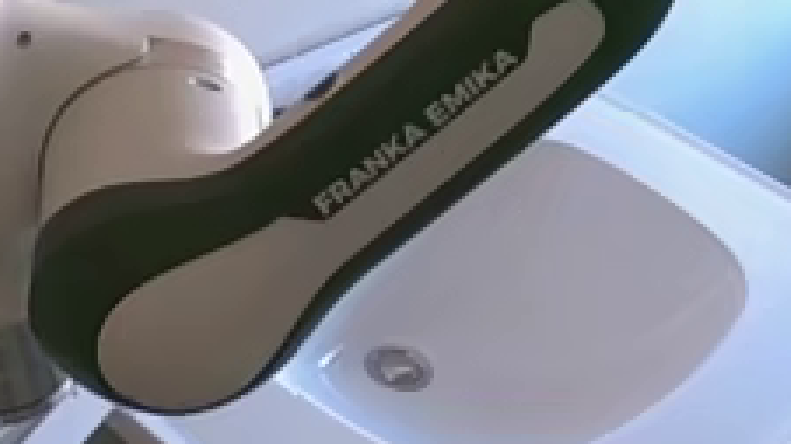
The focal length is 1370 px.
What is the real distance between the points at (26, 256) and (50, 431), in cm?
12.5
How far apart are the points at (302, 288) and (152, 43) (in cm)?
13.0
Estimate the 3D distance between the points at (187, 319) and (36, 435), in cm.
20.9
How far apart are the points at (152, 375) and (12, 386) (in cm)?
13.6
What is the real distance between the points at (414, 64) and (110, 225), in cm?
11.4
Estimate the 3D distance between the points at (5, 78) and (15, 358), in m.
0.127
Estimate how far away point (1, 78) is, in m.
0.509
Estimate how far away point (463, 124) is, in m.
0.453
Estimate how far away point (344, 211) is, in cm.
46.1
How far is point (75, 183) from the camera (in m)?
0.494
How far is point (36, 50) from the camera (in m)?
0.513
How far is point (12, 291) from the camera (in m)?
0.565
